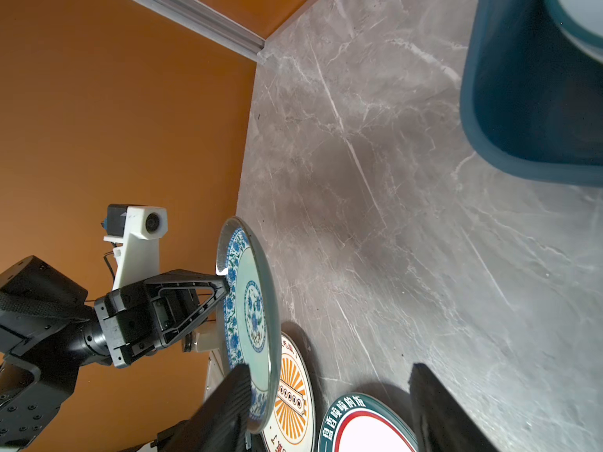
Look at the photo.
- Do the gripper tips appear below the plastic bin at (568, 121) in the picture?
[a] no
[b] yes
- [b] yes
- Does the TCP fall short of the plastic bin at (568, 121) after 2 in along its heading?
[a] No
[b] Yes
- [b] Yes
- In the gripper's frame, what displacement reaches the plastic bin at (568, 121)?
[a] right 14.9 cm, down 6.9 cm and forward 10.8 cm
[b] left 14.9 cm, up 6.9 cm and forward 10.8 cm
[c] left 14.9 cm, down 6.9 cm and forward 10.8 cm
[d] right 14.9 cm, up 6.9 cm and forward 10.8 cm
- [d] right 14.9 cm, up 6.9 cm and forward 10.8 cm
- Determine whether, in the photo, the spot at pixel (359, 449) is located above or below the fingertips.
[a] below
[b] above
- [a] below
